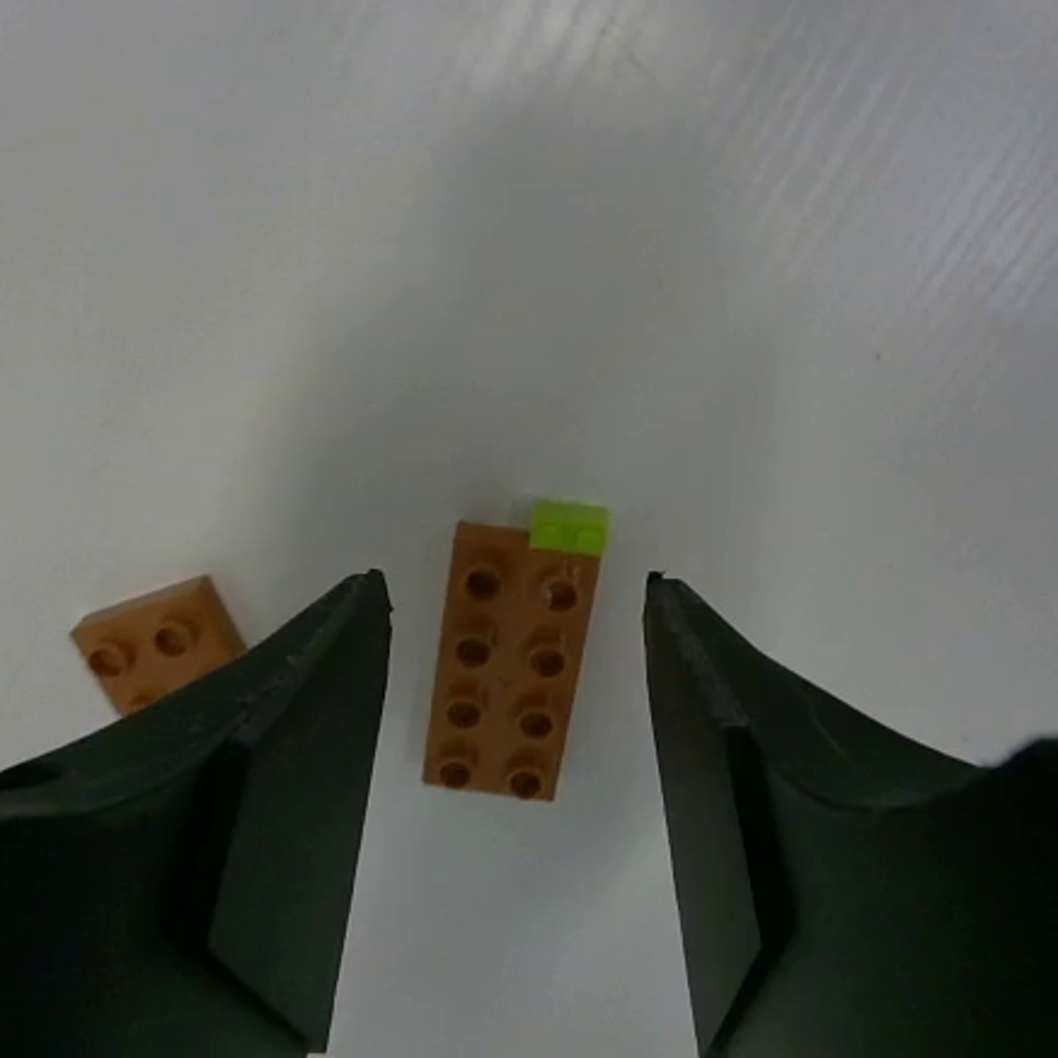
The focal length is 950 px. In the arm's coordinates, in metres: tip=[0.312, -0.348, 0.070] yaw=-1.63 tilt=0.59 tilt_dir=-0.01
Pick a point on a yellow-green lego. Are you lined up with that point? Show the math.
Yellow-green lego: at (565, 526)
Going straight down, the gripper lands at: (532, 489)
Gap right in the image: about 0.007 m
Gap up in the image: about -0.007 m
Image right, in the arm's axes = (cos(yaw), sin(yaw)) = (cos(-1.63), sin(-1.63)) = (-0.059, -0.998)
Image up, in the arm's axes = (-sin(yaw), cos(yaw)) = (0.998, -0.059)
Move = gap right * image right + gap up * image up = 0.007 * (-0.059, -0.998) + (-0.007) * (0.998, -0.059) = (-0.007, -0.007) m
New position = tip + move = (0.312, -0.348) + (-0.007, -0.007) = (0.305, -0.355) m
Distance to move = sqrt((-0.007)^2 + (-0.007)^2) = 0.010 m
Lined up (within 0.02 m)? 0.010 < 0.02, so yes
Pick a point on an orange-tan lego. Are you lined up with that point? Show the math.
Orange-tan lego: at (163, 640)
Going straight down, the gripper lands at: (532, 489)
Gap right in the image: about -0.082 m
Gap up in the image: about -0.033 m
Image right, in the arm's axes = (cos(yaw), sin(yaw)) = (cos(-1.63), sin(-1.63)) = (-0.059, -0.998)
Image up, in the arm's axes = (-sin(yaw), cos(yaw)) = (0.998, -0.059)
Move = gap right * image right + gap up * image up = -0.082 * (-0.059, -0.998) + (-0.033) * (0.998, -0.059) = (-0.028, 0.084) m
New position = tip + move = (0.312, -0.348) + (-0.028, 0.084) = (0.284, -0.264) m
Distance to move = sqrt((-0.028)^2 + 0.084^2) = 0.089 m
Lined up (within 0.02 m)? 0.089 >= 0.02, so no
